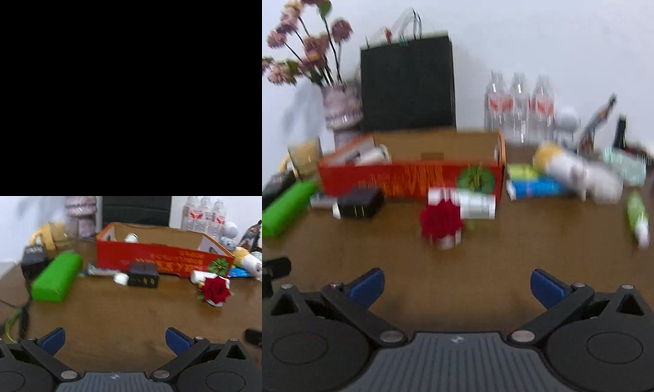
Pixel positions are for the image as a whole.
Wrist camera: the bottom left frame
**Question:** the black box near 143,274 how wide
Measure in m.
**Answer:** My estimate is 0.063 meters.

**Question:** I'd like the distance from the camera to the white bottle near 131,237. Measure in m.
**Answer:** Roughly 0.401 meters from the viewpoint.

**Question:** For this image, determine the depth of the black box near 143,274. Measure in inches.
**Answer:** I'd say 11.5 inches.

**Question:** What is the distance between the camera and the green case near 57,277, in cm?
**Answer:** That's 27.5 centimeters.

